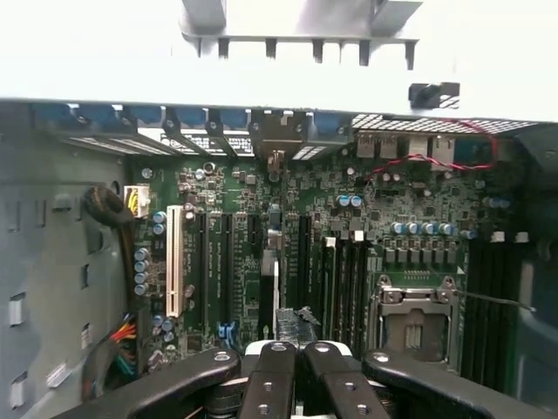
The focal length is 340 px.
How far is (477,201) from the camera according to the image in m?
0.284

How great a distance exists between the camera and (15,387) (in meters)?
0.155

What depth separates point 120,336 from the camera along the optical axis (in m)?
0.236

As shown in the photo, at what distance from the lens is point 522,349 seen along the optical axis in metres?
0.286

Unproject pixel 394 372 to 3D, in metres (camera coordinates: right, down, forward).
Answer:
(0.032, 0.043, 0.093)

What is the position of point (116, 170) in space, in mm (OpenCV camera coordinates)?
(-120, -32, 253)

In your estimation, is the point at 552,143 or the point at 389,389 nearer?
the point at 389,389

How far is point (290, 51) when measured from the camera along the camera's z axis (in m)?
0.288

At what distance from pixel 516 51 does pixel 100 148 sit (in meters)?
0.346

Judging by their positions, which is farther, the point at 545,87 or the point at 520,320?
the point at 520,320

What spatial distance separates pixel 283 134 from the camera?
0.537 feet

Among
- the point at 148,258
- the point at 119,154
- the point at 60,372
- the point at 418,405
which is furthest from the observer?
the point at 148,258

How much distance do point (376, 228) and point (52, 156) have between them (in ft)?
0.746

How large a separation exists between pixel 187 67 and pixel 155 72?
0.011m

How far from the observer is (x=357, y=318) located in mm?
282

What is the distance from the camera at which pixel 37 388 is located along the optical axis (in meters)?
0.171

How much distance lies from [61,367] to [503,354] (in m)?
0.334

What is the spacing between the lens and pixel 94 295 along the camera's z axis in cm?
22.7

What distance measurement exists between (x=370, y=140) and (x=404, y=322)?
0.152 meters

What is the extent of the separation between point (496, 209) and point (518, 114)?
0.184 m

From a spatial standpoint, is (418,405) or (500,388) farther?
(500,388)

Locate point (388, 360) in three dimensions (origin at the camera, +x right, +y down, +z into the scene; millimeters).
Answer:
(32, 43, 100)

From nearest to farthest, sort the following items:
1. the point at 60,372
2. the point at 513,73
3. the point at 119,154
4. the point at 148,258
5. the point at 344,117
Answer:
the point at 344,117, the point at 60,372, the point at 119,154, the point at 148,258, the point at 513,73
